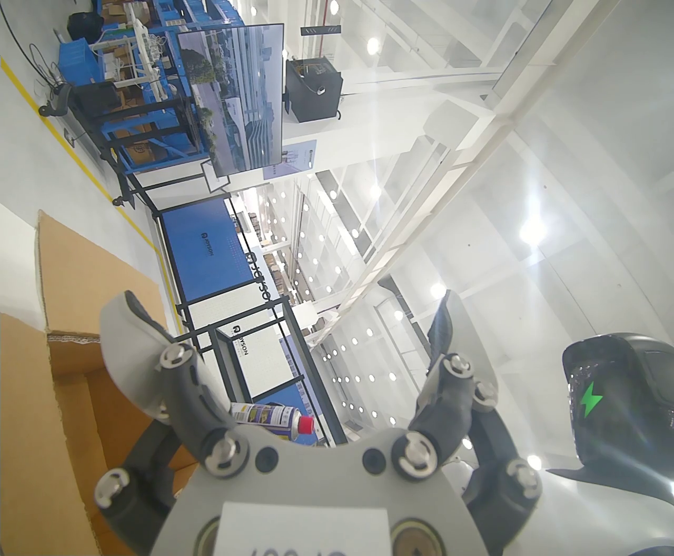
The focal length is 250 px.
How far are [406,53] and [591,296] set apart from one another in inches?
190.32

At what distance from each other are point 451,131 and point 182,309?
472.2 cm

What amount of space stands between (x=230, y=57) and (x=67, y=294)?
96.03 inches

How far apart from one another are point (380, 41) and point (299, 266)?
178.48 inches

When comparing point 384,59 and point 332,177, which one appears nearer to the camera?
point 384,59

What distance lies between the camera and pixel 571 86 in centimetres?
308.5

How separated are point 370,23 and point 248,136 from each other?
3.437 m

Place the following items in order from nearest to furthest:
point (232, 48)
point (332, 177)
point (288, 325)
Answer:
point (288, 325)
point (232, 48)
point (332, 177)

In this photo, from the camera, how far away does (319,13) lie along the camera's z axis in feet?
12.459

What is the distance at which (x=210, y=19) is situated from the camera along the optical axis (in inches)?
129.84

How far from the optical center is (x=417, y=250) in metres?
5.629

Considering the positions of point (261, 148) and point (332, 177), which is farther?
point (332, 177)

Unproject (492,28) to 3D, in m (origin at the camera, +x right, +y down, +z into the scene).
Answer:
(2.551, -3.804, 3.376)

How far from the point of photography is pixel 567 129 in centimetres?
330.8

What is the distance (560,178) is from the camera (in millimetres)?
3636

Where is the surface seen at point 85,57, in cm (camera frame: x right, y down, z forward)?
(-213.4, -203.0, 198.2)

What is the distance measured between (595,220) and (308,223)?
5136 millimetres

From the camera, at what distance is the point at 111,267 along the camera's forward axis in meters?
0.338

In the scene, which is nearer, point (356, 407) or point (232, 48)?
point (232, 48)

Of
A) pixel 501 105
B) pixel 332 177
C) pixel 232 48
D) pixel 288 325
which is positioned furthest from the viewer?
pixel 332 177

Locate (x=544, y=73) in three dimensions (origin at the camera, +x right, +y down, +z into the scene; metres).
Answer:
(3.315, -3.120, 3.372)

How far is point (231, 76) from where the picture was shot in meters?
1.976

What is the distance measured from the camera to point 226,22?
3.248m
